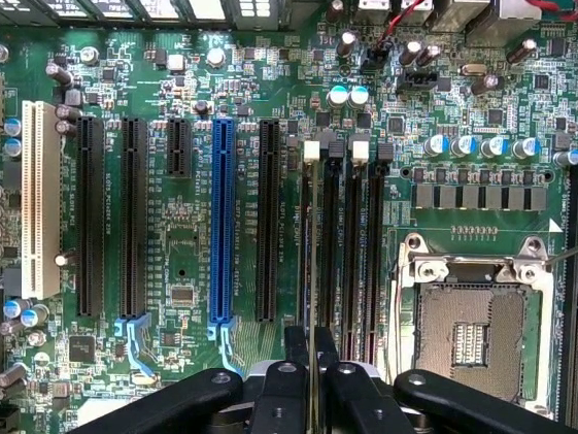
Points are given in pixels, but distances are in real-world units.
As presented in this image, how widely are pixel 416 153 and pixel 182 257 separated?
11.9 cm

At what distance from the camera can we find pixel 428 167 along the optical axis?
190mm

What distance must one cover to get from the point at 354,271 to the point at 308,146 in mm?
61

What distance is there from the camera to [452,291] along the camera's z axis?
0.19 meters

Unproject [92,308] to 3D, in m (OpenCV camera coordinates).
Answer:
(-0.089, 0.041, 0.178)

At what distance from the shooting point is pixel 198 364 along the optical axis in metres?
0.19

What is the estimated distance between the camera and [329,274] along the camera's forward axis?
18.7 centimetres

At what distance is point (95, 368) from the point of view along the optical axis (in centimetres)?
18.8

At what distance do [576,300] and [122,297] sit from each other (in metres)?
0.21

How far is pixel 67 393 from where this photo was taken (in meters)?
0.19

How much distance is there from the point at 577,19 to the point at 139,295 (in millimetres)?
235

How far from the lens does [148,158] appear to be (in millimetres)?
187

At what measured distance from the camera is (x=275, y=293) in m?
0.19

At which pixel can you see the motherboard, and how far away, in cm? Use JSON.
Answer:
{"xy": [185, 282], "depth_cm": 18.9}

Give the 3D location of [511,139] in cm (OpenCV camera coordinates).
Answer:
(10.3, -3.6, 19.1)

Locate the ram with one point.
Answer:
[313,395]

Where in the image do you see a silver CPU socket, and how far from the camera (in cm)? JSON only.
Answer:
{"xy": [468, 333], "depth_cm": 19.1}
